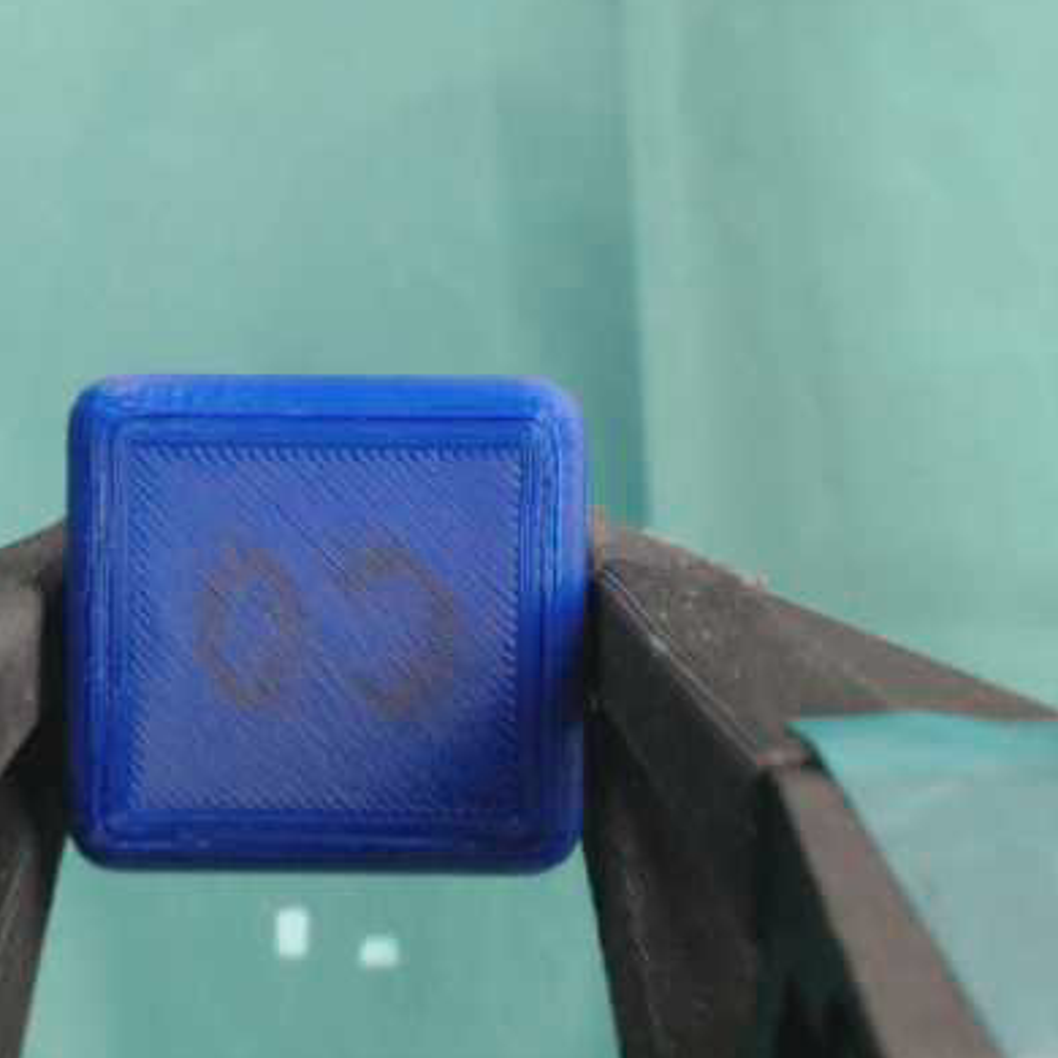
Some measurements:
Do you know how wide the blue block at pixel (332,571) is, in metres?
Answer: Roughly 0.042 metres
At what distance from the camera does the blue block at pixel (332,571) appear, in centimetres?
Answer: Roughly 14.0 centimetres
